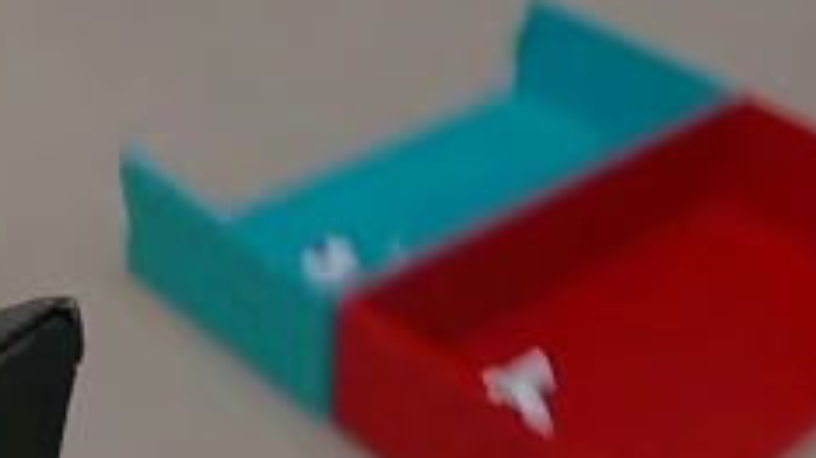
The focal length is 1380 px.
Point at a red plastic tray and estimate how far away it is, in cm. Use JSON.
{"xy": [744, 270], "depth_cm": 33.6}
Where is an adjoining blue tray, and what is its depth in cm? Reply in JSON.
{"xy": [264, 274], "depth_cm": 27.3}
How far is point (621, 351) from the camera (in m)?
0.305
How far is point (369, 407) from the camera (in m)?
0.265
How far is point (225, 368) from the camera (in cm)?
29.0
